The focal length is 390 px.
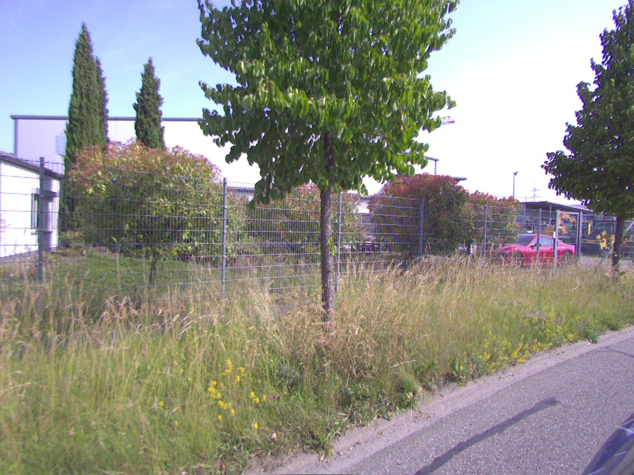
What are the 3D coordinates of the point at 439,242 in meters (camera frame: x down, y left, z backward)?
(0.11, -3.12, -10.03)

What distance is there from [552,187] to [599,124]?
174 centimetres

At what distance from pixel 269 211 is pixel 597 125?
7254 mm

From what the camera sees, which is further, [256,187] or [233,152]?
[233,152]

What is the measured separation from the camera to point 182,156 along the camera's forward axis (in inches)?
244

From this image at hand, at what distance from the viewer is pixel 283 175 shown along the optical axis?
4.13 m

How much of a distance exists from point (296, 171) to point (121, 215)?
3.49 metres

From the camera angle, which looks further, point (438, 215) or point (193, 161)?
point (438, 215)

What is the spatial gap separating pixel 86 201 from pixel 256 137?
3678 millimetres

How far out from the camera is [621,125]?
26.3 feet

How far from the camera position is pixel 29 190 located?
12500mm

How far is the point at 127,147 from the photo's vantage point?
21.5ft

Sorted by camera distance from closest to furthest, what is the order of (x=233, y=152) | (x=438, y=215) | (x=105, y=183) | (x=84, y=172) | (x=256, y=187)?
(x=256, y=187) < (x=233, y=152) < (x=84, y=172) < (x=105, y=183) < (x=438, y=215)

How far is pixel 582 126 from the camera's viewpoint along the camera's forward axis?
9.21 metres

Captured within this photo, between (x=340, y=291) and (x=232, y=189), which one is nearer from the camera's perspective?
(x=232, y=189)

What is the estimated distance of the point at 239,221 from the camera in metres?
7.21

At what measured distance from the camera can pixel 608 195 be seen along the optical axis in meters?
8.90

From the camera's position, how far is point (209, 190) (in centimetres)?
638

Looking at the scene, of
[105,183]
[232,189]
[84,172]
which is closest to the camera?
[84,172]

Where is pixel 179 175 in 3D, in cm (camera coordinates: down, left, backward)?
(-93, 215, -612)

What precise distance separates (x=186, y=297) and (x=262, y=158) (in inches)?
138

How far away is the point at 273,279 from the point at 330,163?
4.01m

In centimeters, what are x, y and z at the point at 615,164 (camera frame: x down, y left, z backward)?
(-142, -600, -793)
